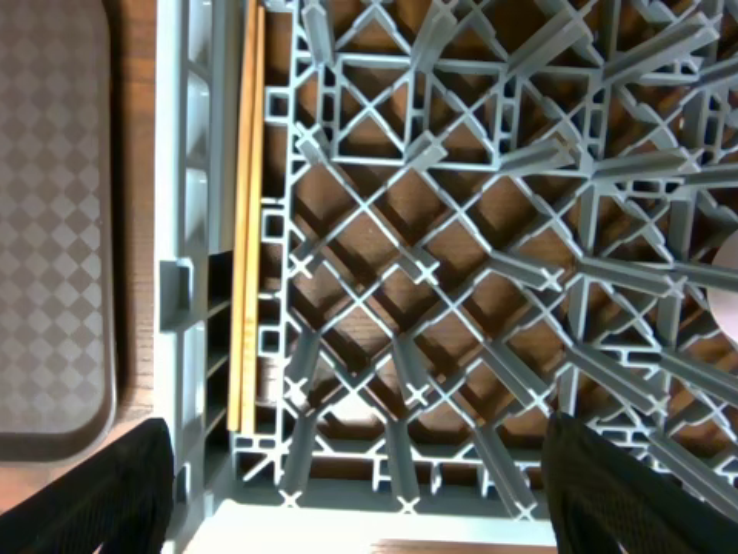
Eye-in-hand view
| measured depth of the spot at pixel x=297, y=513 | 29 cm |
| the spot at pixel x=295, y=302 z-depth | 30 cm |
| depth to the spot at pixel x=489, y=125 | 28 cm |
